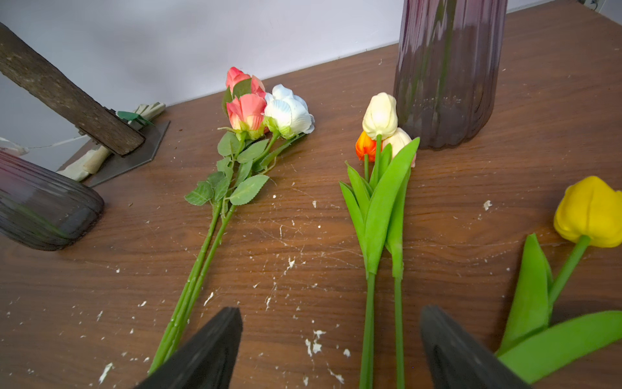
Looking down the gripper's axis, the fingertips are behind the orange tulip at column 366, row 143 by 19 centimeters.
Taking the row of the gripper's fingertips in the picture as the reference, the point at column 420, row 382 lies below it.
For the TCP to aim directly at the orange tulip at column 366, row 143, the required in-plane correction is 5 centimeters right and 3 centimeters up.
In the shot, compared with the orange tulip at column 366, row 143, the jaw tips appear lower.
